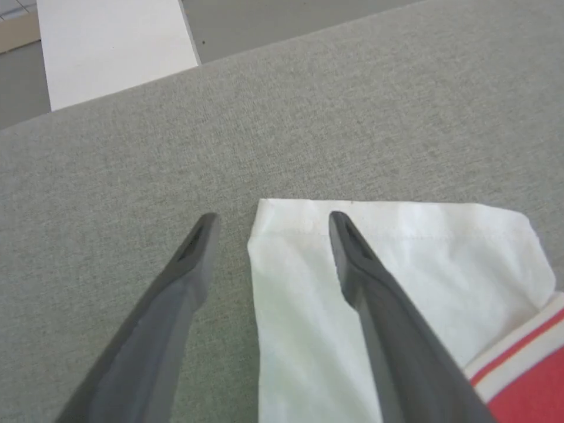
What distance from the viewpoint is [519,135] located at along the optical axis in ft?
0.540

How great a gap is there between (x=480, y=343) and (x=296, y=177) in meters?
0.119

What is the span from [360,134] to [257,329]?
0.382 feet

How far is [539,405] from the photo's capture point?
0.133 metres

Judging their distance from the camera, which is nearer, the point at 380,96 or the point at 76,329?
the point at 76,329

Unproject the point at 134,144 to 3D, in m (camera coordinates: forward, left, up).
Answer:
(0.160, 0.086, 0.039)

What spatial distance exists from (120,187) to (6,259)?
7.3cm

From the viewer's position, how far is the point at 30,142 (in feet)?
0.531

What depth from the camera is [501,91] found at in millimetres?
172

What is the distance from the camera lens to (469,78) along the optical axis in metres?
0.174

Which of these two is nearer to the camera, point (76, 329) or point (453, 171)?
point (76, 329)

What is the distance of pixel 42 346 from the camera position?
13.5cm

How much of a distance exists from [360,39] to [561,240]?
16.0 cm

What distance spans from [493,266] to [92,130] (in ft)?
0.764

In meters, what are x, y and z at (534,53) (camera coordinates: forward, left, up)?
(0.181, -0.160, 0.100)

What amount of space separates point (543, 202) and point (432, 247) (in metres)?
0.069

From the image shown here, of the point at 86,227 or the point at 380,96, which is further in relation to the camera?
the point at 380,96

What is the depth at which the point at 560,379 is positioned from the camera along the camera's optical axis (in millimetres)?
135

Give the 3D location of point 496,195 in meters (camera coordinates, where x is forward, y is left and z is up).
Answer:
(0.156, -0.113, 0.009)

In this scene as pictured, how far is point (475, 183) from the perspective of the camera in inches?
6.19

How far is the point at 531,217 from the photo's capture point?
0.154m
